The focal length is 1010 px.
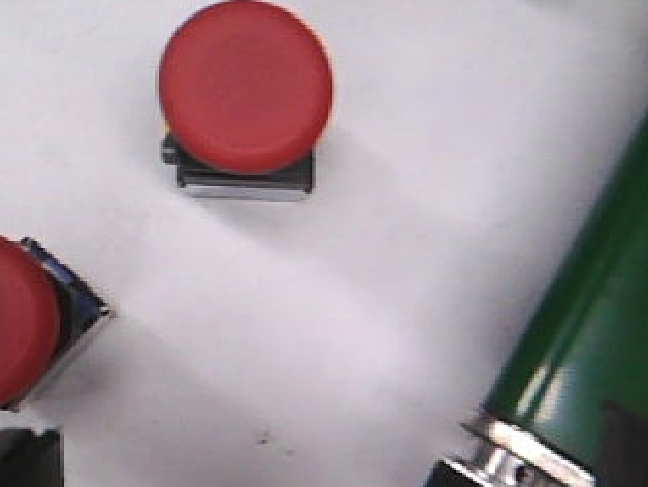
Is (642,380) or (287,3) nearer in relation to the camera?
(642,380)

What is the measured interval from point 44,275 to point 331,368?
10.0 cm

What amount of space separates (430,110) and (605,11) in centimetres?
6.2

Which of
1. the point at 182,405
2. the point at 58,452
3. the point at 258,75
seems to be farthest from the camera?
the point at 182,405

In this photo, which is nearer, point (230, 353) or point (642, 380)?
point (642, 380)

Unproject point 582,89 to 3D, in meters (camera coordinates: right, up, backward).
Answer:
(0.077, 0.046, -0.304)

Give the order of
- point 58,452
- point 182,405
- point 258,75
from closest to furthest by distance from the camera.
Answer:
point 58,452 < point 258,75 < point 182,405

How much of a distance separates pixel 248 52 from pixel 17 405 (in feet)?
0.387

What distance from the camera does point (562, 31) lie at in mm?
306

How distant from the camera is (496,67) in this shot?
0.303 metres

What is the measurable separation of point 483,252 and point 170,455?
10.7 cm

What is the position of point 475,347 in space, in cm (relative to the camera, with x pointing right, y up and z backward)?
(4.4, -3.0, -29.4)

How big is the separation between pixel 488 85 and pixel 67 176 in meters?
0.126

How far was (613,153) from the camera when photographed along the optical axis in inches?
11.91

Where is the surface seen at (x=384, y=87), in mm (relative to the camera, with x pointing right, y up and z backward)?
(18, 46, -301)

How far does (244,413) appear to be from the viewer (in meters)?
0.288

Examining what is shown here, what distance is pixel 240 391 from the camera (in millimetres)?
289

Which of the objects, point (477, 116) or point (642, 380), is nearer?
point (642, 380)

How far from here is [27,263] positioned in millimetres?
216

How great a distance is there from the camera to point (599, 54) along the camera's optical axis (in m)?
0.306

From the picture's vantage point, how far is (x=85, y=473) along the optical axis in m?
0.283

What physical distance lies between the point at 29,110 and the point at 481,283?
13.9 cm

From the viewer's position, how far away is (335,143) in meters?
0.298
